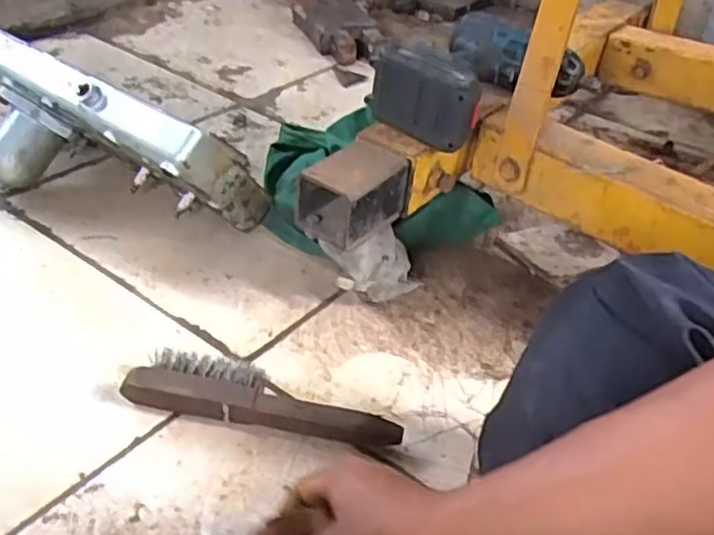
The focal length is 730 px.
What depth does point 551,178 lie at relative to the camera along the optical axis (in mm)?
747

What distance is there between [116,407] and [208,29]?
2.958 ft

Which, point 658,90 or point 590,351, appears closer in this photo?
point 590,351

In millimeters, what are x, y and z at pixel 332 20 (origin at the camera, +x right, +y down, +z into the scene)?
(-44, -448, 1317)

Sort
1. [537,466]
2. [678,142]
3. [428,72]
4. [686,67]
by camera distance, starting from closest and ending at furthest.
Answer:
1. [537,466]
2. [428,72]
3. [686,67]
4. [678,142]

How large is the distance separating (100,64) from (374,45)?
0.470 metres

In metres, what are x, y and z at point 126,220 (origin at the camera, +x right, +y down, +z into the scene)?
(-0.265, -0.054, 0.843)

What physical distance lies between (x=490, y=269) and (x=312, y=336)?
248 mm

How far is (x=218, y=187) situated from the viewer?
2.528 feet

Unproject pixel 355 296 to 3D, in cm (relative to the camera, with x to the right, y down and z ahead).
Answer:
(-0.1, 3.1, 77.9)

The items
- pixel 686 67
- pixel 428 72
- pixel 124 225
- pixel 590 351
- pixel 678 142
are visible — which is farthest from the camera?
pixel 678 142

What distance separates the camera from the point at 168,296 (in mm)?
757

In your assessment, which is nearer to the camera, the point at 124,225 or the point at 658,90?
the point at 124,225

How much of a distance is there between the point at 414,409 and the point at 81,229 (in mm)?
435

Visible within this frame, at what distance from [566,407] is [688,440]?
121mm

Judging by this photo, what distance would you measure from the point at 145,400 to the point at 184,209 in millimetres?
275

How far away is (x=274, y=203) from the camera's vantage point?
0.854 metres

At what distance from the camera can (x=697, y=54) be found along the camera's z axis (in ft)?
3.355

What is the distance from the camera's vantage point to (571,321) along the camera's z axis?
464mm

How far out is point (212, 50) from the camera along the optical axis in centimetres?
127.4

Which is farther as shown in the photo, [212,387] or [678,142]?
[678,142]

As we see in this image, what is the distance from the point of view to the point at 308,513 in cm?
48.9

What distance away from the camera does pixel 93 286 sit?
0.758 meters
